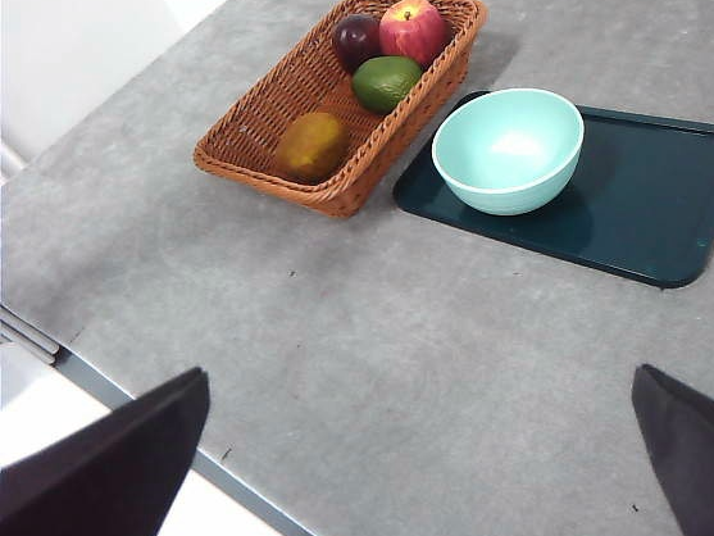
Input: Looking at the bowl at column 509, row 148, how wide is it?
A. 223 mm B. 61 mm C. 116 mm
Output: C.
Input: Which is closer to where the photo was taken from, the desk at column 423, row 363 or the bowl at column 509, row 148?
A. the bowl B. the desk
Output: B.
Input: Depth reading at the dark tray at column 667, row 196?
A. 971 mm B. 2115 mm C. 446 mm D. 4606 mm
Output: C.
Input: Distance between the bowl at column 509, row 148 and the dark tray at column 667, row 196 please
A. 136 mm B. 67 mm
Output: A.
